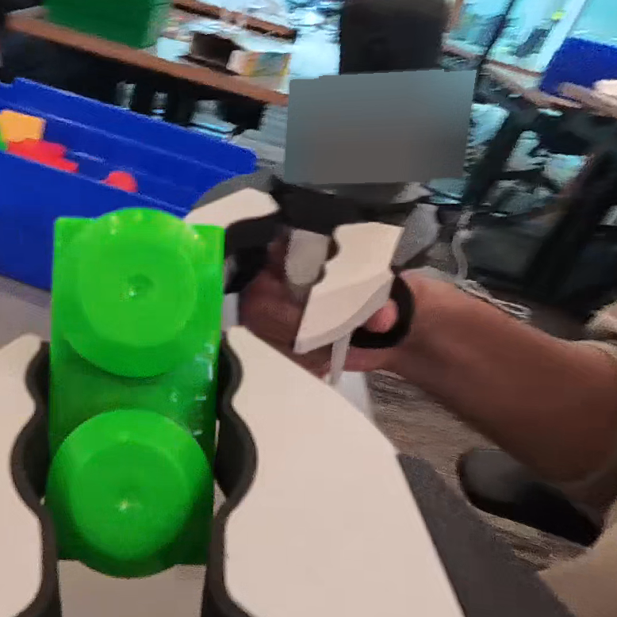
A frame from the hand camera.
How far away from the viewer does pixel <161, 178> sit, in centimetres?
63.3 cm
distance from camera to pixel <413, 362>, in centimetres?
43.3 cm
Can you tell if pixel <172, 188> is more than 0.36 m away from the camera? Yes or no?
Yes
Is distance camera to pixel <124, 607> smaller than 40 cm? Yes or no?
Yes
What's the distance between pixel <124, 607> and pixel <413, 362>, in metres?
0.240 m
